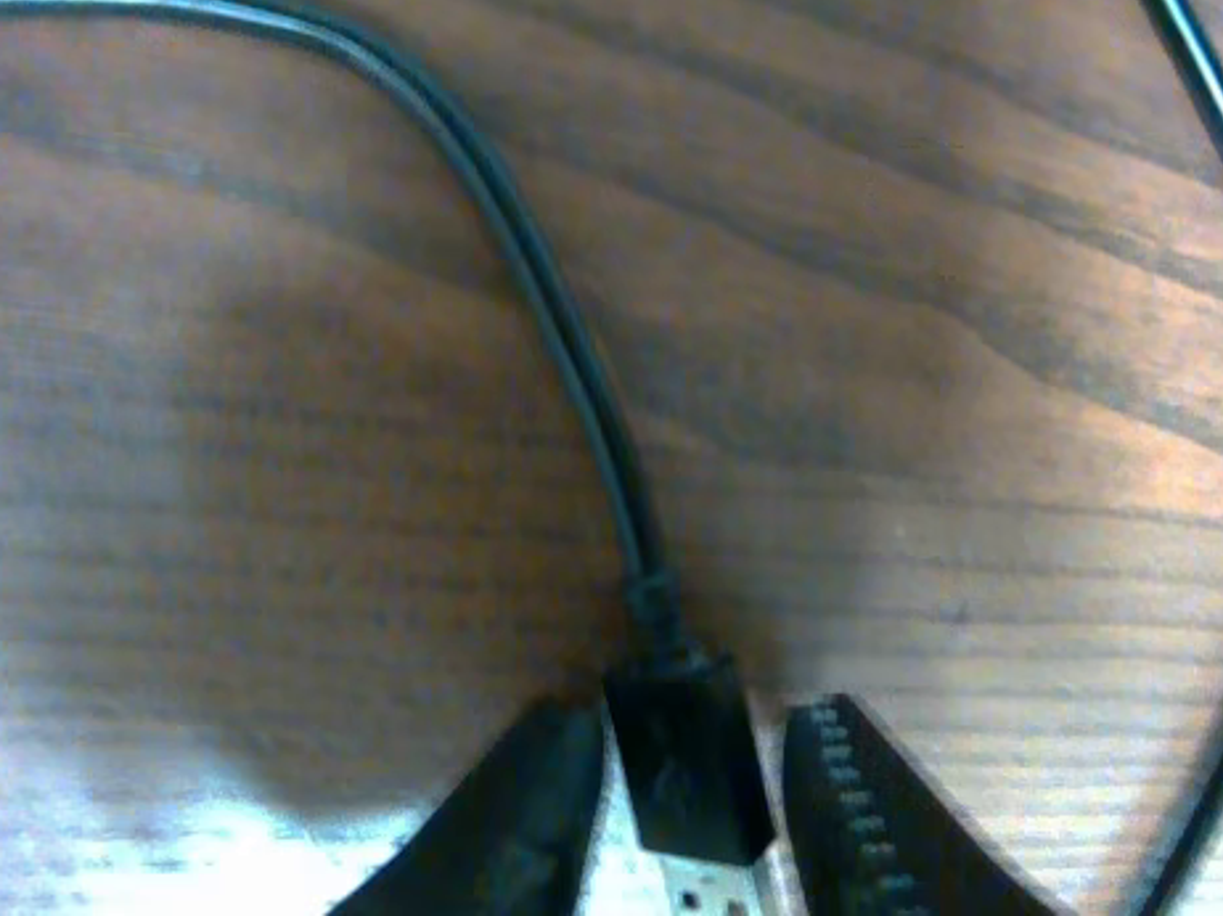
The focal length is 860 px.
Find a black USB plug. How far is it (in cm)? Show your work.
Position in the image: (676, 702)
Opposite edges: (634, 802), (760, 775)
Size in pixels = √((760 − 634)² + (802 − 775)²) = 129 px
Real size ≈ 1.4 cm
Distance = focal length × real size / size in pixels = 860 × 1.4 / 129 = 9.3 cm
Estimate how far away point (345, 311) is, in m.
0.084
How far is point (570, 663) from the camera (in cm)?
9.6
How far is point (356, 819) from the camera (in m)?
0.093
